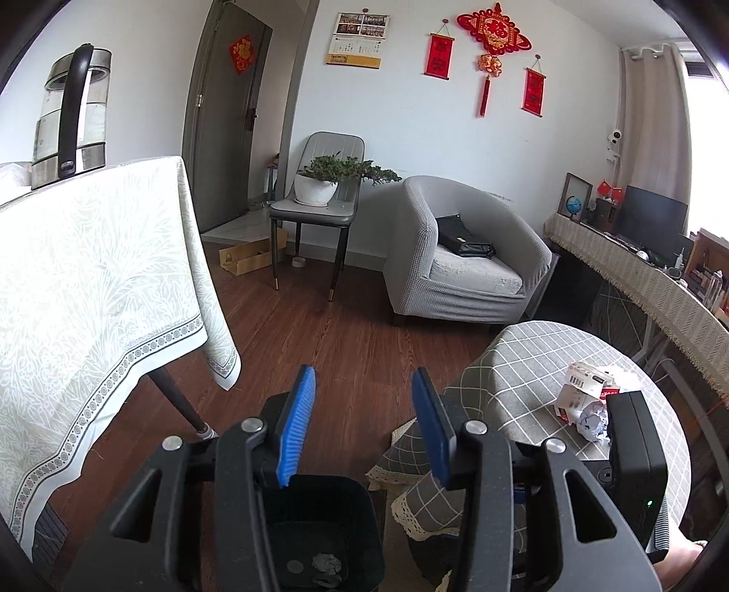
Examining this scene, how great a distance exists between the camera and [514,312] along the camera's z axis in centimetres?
122.0

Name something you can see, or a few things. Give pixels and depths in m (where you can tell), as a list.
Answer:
- paper ball (592, 418)
- plant (318, 200): 1.315 m
- round checked table (538, 359): 0.362 m
- grey armchair (464, 259): 1.191 m
- white box (585, 387): 0.272 m
- pale cloth (91, 283)

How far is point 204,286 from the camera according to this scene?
0.398 meters

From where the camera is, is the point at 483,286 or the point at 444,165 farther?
the point at 444,165

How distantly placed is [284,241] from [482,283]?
118.2 cm

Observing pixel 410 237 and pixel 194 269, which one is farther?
pixel 410 237

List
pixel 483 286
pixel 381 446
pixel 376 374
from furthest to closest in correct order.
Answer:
1. pixel 483 286
2. pixel 376 374
3. pixel 381 446

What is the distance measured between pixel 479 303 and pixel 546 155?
113.9cm

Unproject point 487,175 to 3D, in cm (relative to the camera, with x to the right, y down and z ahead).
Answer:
(75.3, -76.2, 143.9)

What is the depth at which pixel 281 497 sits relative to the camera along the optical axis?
1.417 feet

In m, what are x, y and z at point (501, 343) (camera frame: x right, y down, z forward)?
(0.210, 0.063, 0.384)

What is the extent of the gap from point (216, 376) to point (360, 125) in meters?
1.500

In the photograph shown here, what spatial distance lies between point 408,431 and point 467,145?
5.077ft

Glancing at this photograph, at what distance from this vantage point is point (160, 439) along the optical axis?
1.930 ft

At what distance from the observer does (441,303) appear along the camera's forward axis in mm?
1163

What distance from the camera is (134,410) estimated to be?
63.0 cm

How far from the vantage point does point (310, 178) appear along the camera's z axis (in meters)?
1.227

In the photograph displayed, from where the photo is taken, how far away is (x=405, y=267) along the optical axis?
1.123 m
